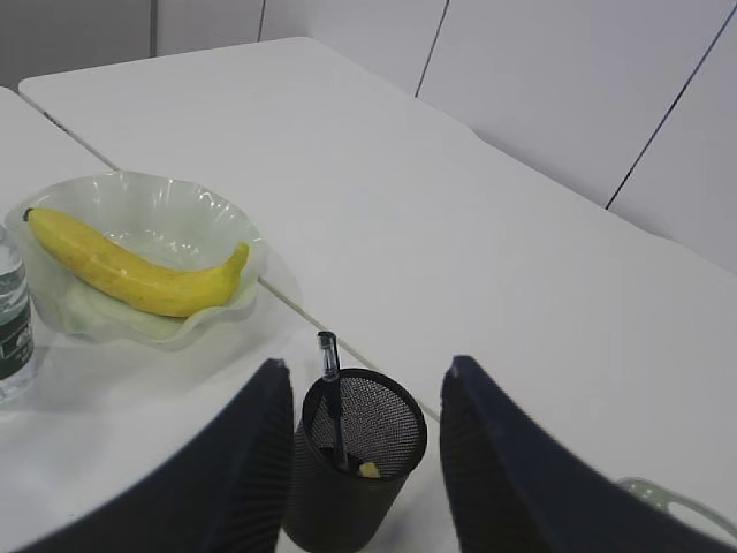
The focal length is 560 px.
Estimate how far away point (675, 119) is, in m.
0.843
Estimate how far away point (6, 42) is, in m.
1.257
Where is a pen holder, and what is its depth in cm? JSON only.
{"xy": [336, 506], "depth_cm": 35.3}
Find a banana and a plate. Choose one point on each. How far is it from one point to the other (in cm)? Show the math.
Banana: pixel (154, 288), depth ≈ 49.3 cm
Plate: pixel (173, 221), depth ≈ 58.2 cm
Offset across the image ≈ 6.5 cm
Depth offset = 58.2 - 49.3 = 8.9 cm
Distance = √(offset across the image² + depth offset²) = √(6.5² + 8.9²) = 11.0 cm
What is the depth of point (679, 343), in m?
0.697
